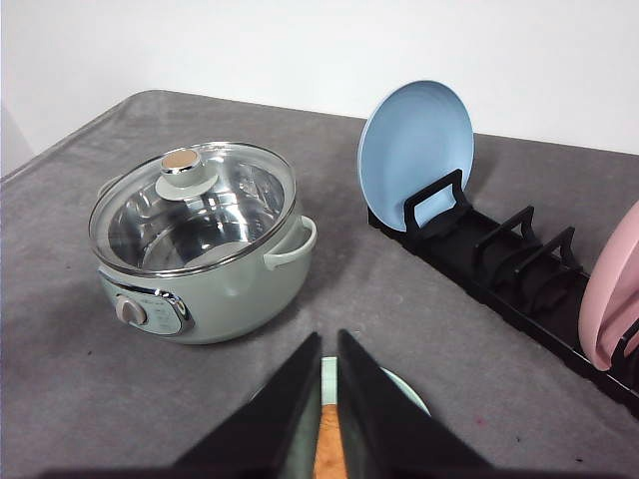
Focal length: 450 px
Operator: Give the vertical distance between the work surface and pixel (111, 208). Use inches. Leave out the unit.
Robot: 5.0
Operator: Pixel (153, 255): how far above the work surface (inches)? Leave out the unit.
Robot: 2.4
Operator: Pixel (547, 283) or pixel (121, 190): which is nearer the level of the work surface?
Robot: pixel (547, 283)
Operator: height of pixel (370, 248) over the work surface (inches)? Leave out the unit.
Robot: 0.0
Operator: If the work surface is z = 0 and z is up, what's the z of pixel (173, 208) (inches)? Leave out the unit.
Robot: 3.7
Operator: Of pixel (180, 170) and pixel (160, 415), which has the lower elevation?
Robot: pixel (160, 415)
